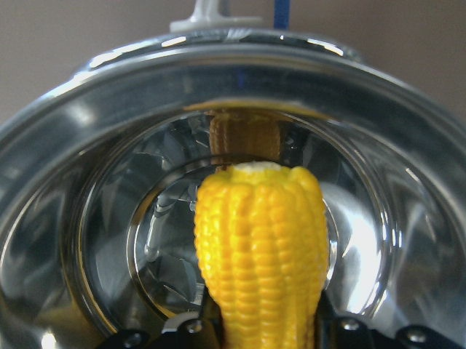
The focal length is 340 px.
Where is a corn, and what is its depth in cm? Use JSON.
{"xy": [261, 241], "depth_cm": 11.0}
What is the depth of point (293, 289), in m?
0.114
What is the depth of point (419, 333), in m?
0.103
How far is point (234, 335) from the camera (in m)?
0.118
